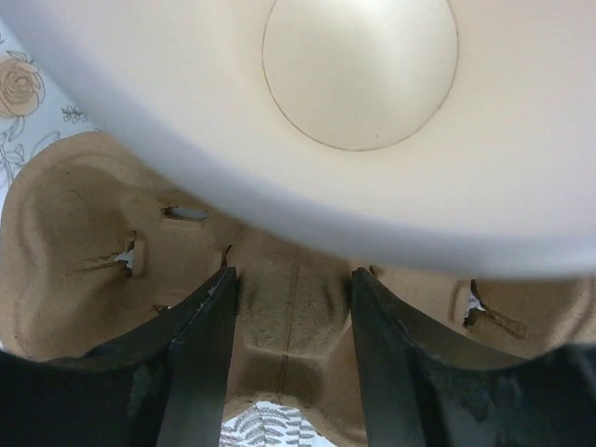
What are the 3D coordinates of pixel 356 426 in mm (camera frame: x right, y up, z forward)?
(21, -73, 143)

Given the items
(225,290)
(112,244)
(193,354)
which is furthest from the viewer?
(112,244)

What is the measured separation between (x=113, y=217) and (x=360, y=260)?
0.107 m

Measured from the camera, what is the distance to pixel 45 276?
0.147 m

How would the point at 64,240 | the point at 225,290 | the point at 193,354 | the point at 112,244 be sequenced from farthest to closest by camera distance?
the point at 112,244
the point at 64,240
the point at 225,290
the point at 193,354

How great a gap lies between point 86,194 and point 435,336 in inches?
5.35

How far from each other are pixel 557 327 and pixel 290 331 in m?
0.092

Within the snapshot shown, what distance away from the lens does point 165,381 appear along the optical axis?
0.196ft

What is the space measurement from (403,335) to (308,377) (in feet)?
0.229

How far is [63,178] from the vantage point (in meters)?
0.144

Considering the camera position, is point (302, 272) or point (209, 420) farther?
point (302, 272)

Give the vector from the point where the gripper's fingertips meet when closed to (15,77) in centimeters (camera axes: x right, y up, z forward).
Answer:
(-13.2, 8.9, 3.9)

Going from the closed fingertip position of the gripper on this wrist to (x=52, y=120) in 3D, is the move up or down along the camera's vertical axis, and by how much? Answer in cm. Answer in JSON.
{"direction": "up", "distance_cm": 6.9}

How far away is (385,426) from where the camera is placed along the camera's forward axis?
0.082 meters

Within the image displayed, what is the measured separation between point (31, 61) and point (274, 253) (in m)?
0.154

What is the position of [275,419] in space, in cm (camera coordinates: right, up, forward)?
(-1.2, -10.0, 20.2)

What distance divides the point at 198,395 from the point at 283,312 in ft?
0.202

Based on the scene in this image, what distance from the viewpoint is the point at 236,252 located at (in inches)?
6.43

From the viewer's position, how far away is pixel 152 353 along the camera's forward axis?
7.3cm

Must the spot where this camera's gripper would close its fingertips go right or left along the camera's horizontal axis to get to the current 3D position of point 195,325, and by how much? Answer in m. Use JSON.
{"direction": "left", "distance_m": 0.022}

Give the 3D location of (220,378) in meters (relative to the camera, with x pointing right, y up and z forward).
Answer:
(-0.019, -0.038, 0.098)

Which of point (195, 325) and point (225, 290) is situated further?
point (225, 290)

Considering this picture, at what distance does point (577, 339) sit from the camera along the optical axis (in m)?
0.135

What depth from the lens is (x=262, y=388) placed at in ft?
0.469

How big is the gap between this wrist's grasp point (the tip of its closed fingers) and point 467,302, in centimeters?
8.2

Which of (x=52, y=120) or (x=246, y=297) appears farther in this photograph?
(x=52, y=120)

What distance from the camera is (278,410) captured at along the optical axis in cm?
20.2
